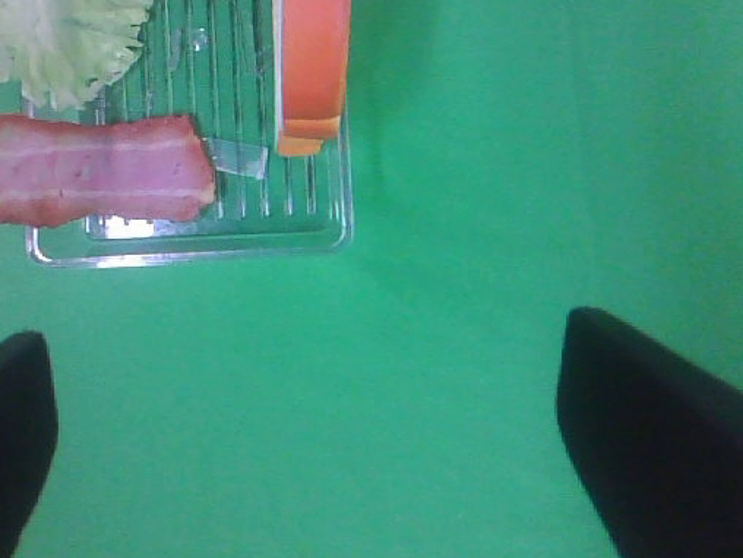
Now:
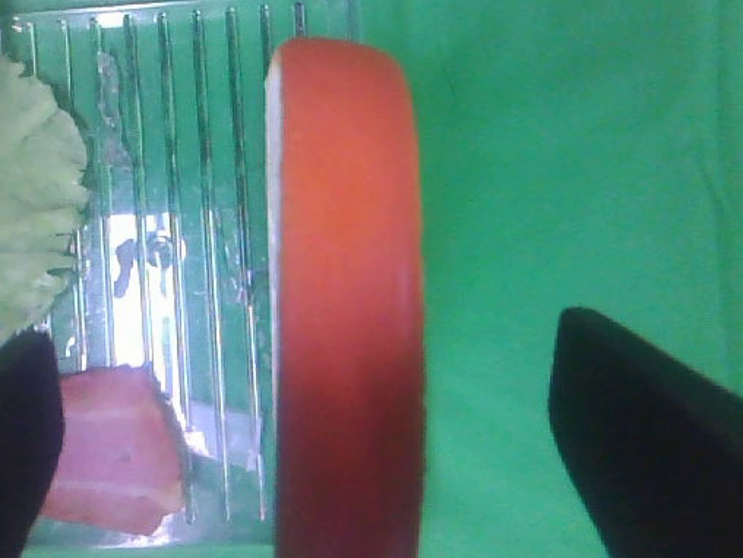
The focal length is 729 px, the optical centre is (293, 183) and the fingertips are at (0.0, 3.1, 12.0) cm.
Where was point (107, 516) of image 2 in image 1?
[163, 210]
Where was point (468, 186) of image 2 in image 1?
out of view
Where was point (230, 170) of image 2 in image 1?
out of view
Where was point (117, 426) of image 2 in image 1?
[171, 152]
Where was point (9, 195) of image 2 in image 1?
out of view
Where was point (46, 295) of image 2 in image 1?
[124, 63]
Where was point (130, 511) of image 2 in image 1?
[179, 206]
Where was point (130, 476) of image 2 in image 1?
[179, 183]
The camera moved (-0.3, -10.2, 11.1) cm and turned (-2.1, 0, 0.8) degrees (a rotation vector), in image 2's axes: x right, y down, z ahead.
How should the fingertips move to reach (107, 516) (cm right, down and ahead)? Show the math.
Same point in image 1: (163, 210)
Lens distortion: small
Corrected for the turn = (163, 210) rotated by (2.1, 0, -0.8) degrees = (163, 185)
Disparity in y = 185 − 516 = -331 px
Pixels from centre = 185 − 183 = 2 px
Depth = (focal length × move down − pixels from centre × move ahead) ÷ disparity = (729 × (-10.2) − 2 × 11.1) ÷ (-331) = (-7435.8 − 22.2) ÷ (-331) = -7458 ÷ (-331) = 22.5 cm
Right of the camera ≈ -5.7 cm
Down from the camera ≈ 10.1 cm
Offset = (right, down, depth) − fingertips = (-5.7, 10.1, 22.5) − (0.0, 3.1, 12.0) = (-5.7, 7.0, 10.5) cm
Between the fingers? no
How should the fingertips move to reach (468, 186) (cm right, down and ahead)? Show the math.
Same point in image 1: out of view, so can't triangulate
Depth by eye ≈ 22.7 cm
Right of the camera = (x − centre x) × depth ÷ focal length = (468 − 293) × 22.7 ÷ 729 = 5.4 cm
Down from the camera = (y − centre y) × depth ÷ focal length = (186 − 183) × 22.7 ÷ 729 = 0.1 cm
Offset = (right, down, depth) − fingertips = (5.4, 0.1, 22.7) − (0.0, 3.1, 12.0) = (5.4, -3.0, 10.7) cm
Between the fingers? no
